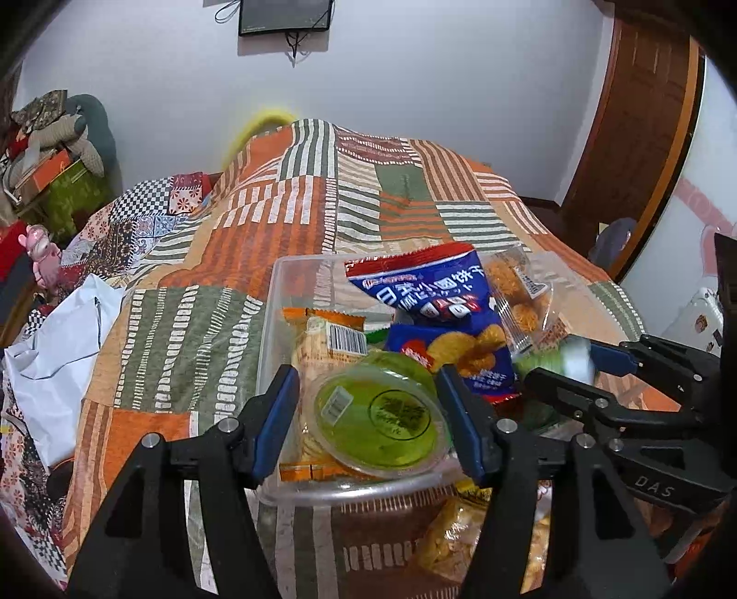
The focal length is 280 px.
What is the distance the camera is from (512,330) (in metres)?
0.163

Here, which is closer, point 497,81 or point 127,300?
point 127,300

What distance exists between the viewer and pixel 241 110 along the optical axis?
3.371ft

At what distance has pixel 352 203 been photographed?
439 millimetres

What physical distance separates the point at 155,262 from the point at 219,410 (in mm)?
282

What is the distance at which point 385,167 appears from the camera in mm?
538

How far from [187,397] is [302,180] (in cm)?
36.9

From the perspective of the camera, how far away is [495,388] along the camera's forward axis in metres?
0.136

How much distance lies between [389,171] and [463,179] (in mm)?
166

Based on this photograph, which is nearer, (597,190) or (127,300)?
(127,300)

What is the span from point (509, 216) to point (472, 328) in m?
0.462

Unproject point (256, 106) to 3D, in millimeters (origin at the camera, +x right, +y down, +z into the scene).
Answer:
(-536, -906, 1039)

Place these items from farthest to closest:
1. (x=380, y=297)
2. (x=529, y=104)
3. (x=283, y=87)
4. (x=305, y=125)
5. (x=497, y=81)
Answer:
(x=529, y=104) → (x=497, y=81) → (x=283, y=87) → (x=305, y=125) → (x=380, y=297)

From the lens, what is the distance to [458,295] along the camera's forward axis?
0.470 ft

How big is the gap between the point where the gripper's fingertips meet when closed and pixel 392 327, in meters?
0.025

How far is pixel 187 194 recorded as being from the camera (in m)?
0.674

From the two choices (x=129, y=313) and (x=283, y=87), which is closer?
(x=129, y=313)

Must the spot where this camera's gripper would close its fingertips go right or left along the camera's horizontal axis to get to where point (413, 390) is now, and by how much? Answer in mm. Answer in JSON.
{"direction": "right", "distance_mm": 19}

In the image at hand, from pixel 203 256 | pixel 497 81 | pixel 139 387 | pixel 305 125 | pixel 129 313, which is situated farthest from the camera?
pixel 497 81

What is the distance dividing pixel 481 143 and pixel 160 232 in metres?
1.701

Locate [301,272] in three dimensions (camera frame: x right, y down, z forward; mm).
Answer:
(-49, -18, 198)

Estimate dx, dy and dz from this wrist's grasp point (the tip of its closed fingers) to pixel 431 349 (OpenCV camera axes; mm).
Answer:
(30, -10, 1)

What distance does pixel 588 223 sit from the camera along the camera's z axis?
1586 millimetres

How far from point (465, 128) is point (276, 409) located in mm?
1737

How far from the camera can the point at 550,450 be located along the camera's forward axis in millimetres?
61

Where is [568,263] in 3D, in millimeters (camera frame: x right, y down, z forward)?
(318, -54, 369)

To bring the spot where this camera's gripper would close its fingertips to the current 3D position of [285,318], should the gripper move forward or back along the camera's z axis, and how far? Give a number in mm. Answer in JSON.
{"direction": "forward", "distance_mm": 39}
